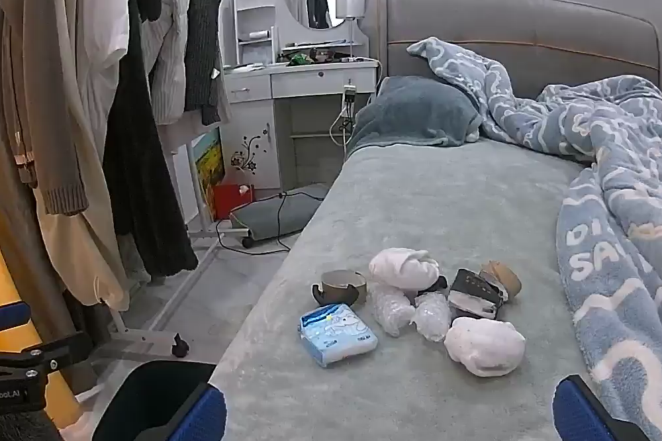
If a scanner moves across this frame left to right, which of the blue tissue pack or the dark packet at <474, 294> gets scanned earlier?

The blue tissue pack.

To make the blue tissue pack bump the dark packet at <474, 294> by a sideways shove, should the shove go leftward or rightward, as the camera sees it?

Rightward.

